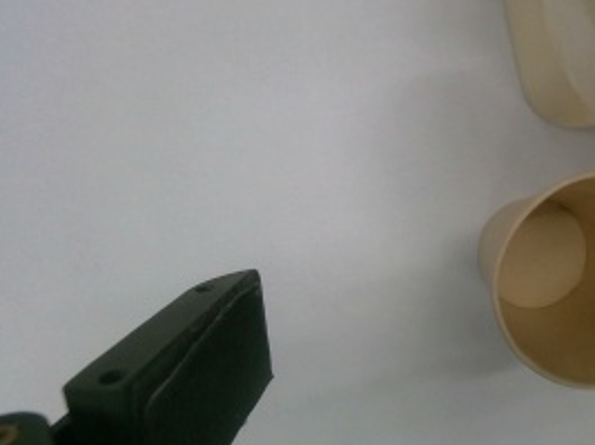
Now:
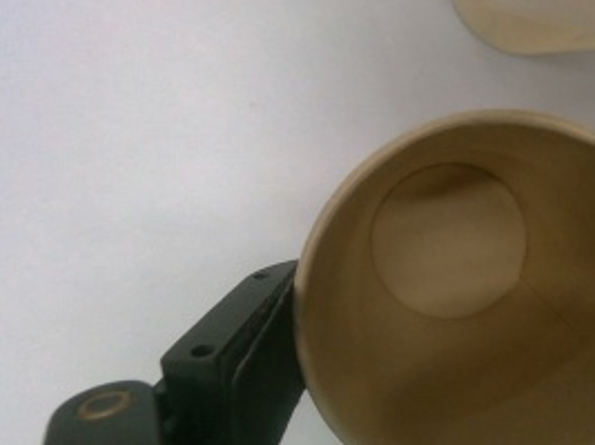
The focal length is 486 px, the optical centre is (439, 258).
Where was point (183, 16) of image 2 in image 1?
[345, 115]
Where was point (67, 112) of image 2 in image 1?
[264, 182]
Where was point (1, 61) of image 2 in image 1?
[223, 151]
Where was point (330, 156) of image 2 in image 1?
[444, 204]
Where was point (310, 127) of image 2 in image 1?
[430, 185]
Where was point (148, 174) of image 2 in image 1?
[316, 223]
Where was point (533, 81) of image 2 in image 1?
[582, 146]
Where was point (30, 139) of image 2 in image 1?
[237, 202]
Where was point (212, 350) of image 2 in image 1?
on the gripper
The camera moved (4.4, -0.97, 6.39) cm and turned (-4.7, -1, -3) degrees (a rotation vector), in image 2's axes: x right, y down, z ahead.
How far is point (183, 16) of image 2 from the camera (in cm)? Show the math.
In image 1: (345, 115)
Lens distortion: small
With the camera's turn undone = (345, 115) rotated by (4.7, 1, 3) degrees = (360, 66)
Parallax in x = 360 − 183 = 177 px
Pixels from centre = 360 − 439 = -79 px
Depth = (focal length × move right − pixels from centre × move ahead) ÷ parallax = (486 × 4.4 − (-79) × 6.39) ÷ 177 = (2138.4 − (-504.81)) ÷ 177 = 2643.21 ÷ 177 = 14.9 cm
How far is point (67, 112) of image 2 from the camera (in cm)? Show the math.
In image 1: (264, 182)
Lens distortion: small
With the camera's turn undone = (264, 182) rotated by (4.7, 1, 3) degrees = (276, 132)
Parallax in x = 276 − 67 = 209 px
Pixels from centre = 276 − 439 = -163 px
Depth = (focal length × move right − pixels from centre × move ahead) ÷ parallax = (486 × 4.4 − (-163) × 6.39) ÷ 209 = (2138.4 − (-1041.57)) ÷ 209 = 3179.97 ÷ 209 = 15.2 cm
